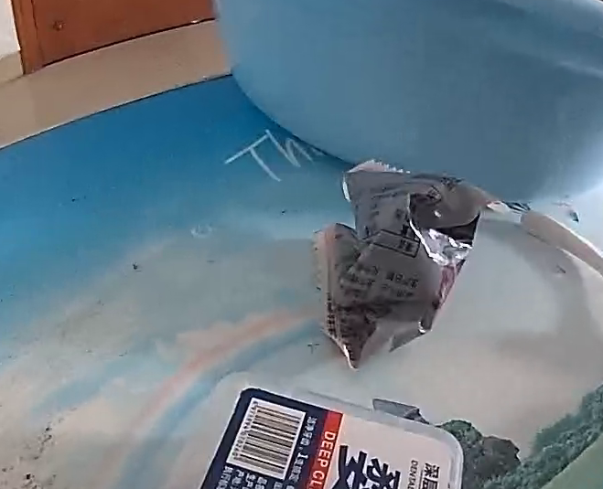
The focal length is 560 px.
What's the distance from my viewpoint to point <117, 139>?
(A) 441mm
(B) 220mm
(B)

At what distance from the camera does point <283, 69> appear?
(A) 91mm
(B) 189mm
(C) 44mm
(B)

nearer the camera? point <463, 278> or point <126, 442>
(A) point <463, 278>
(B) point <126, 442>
(B)

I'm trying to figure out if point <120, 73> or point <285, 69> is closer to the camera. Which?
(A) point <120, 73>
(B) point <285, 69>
(B)

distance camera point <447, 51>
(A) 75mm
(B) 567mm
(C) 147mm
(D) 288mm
(C)

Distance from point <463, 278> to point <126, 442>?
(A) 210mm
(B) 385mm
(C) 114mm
(C)

